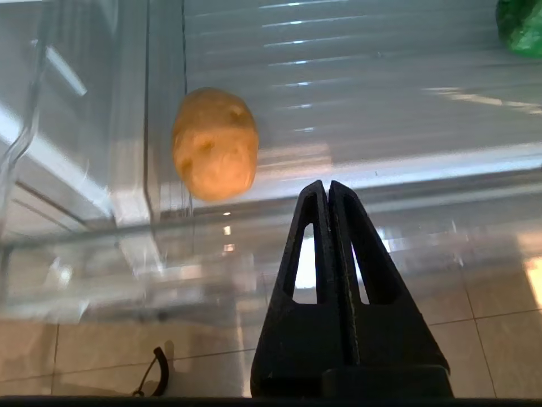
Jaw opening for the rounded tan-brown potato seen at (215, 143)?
Approximately 0.062 metres
